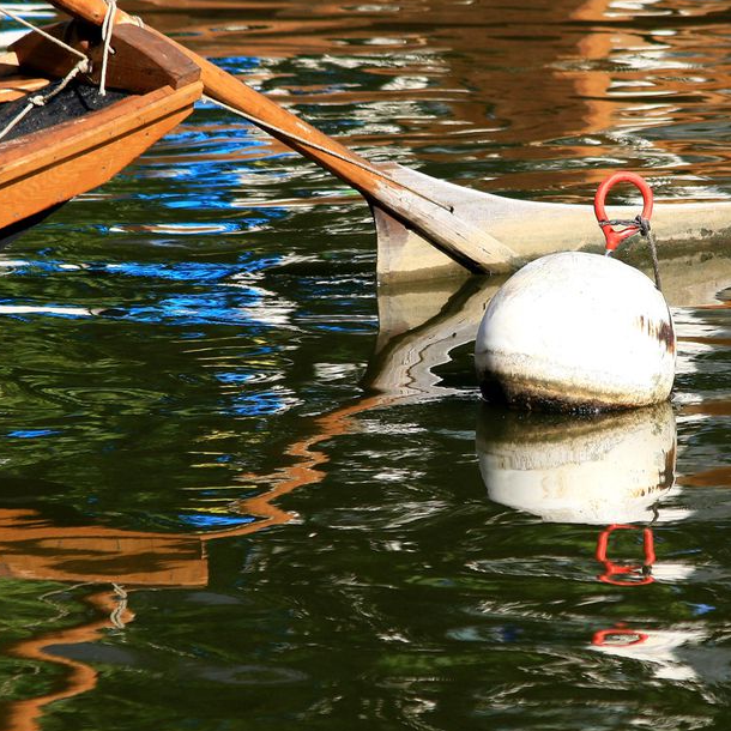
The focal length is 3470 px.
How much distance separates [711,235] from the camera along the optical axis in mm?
18276

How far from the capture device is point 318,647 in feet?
28.3

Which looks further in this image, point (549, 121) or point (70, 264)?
point (549, 121)

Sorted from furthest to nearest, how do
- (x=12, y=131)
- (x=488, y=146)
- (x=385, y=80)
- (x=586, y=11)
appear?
1. (x=586, y=11)
2. (x=385, y=80)
3. (x=488, y=146)
4. (x=12, y=131)

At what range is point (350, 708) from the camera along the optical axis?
794 cm

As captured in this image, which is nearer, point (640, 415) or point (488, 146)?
point (640, 415)

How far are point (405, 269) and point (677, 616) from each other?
8361 millimetres

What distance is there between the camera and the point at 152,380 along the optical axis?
13552 mm

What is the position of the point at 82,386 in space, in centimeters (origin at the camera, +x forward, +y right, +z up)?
(1341, -109, -8)

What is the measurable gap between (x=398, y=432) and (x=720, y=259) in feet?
19.6

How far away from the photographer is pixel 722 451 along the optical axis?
458 inches

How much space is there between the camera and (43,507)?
35.2ft

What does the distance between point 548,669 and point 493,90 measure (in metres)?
18.6

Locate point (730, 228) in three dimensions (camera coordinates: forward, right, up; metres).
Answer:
(18.29, 1.92, 0.72)

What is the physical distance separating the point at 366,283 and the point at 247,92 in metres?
2.18

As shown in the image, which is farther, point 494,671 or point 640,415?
point 640,415

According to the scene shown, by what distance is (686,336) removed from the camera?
48.5ft

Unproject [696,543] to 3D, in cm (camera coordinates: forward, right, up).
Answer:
(997, 95, -51)

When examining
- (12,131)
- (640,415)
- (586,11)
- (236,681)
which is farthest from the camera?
(586,11)

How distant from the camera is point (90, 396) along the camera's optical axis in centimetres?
1315

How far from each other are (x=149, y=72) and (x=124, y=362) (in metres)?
1.18

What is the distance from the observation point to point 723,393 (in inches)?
511

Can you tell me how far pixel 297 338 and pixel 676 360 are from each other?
1.86 meters
